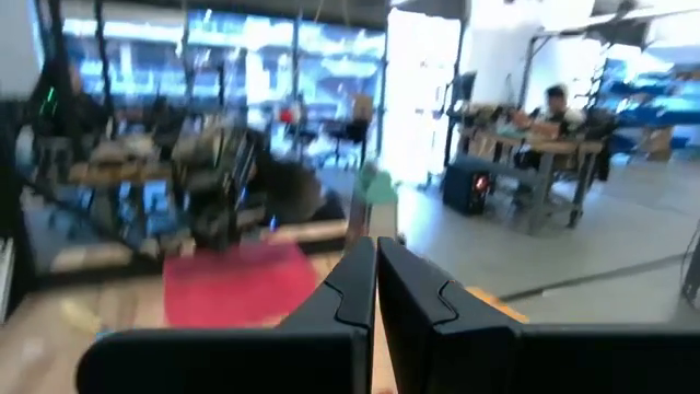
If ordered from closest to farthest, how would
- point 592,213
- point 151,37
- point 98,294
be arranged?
point 98,294 < point 151,37 < point 592,213

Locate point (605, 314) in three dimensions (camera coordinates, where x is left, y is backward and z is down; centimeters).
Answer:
(-159.7, -219.1, 73.9)

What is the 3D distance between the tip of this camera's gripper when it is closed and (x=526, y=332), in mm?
73

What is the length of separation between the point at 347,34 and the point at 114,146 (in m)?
2.910

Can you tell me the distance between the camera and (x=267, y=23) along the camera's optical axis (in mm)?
3622

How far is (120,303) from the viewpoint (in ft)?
2.079

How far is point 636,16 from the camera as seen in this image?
13.286 ft

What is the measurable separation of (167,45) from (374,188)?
347.1 cm

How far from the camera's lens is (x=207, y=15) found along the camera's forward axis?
134.39 inches

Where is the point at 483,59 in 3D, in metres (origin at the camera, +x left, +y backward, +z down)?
(-1.623, -4.244, -1.626)

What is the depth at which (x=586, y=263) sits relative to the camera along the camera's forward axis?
2.850 m

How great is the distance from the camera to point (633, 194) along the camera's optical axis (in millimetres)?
4822

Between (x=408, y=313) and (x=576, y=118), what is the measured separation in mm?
3785

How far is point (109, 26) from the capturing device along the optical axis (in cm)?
315.2

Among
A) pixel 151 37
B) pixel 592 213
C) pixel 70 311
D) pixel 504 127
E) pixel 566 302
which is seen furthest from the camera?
pixel 592 213

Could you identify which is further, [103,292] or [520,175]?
[520,175]

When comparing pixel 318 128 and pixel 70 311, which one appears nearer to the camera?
pixel 70 311

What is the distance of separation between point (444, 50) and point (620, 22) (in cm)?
200.1

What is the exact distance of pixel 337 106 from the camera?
4.103m

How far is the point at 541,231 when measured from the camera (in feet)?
11.365

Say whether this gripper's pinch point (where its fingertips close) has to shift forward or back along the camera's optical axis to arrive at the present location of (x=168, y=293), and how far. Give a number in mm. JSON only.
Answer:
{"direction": "forward", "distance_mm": 558}

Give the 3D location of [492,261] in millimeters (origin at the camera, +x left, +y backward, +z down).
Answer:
(-1142, -2813, 516)

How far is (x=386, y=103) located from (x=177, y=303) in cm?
395.6

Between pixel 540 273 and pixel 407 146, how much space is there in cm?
233.1

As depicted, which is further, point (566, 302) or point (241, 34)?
point (241, 34)

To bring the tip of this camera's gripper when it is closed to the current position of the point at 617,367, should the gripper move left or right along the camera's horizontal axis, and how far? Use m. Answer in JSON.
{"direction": "right", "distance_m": 0.016}

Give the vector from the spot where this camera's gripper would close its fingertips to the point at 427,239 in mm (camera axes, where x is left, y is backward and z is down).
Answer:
(-684, -3040, 364)
